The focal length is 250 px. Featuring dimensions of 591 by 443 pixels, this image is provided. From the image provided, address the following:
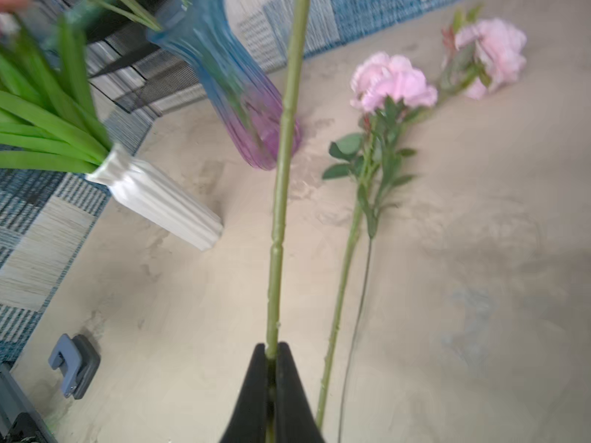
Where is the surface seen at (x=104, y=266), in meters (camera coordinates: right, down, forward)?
(-0.421, 0.092, 0.507)

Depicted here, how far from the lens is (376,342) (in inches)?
9.57

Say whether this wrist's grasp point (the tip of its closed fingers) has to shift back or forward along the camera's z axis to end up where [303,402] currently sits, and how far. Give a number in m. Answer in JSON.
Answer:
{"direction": "back", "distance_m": 0.027}

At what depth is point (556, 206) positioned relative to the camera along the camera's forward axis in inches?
9.39

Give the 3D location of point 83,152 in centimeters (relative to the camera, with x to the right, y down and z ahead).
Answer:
(-22.2, -6.7, 23.8)

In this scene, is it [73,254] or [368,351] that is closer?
[368,351]

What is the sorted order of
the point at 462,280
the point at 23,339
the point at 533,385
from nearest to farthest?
1. the point at 533,385
2. the point at 462,280
3. the point at 23,339

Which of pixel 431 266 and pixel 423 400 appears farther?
pixel 431 266

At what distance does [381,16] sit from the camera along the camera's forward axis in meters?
0.47

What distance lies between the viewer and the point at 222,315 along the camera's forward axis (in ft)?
1.06

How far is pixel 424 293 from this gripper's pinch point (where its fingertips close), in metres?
0.20

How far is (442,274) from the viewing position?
24.8 centimetres

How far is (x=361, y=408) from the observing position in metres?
0.23

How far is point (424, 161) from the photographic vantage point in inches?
12.16

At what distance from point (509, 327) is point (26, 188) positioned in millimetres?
900

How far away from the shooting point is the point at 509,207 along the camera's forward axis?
0.25 m

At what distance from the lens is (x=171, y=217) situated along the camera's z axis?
322 millimetres

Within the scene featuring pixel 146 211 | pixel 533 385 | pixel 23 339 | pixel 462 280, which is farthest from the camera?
pixel 23 339

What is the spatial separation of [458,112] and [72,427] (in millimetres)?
671

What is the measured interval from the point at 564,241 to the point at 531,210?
0.104 feet

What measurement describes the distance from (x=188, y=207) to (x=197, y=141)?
0.996 feet

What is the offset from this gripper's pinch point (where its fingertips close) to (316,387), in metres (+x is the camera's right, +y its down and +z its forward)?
(0.028, 0.100, 0.150)

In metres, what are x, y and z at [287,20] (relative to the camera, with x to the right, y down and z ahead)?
(-0.019, -0.384, 0.507)

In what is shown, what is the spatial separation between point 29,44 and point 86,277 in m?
0.49

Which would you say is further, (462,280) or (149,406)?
(149,406)

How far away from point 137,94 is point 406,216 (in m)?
0.79

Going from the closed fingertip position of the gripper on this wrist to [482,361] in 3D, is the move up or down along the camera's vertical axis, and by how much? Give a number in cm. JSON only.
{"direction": "down", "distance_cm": 5.2}
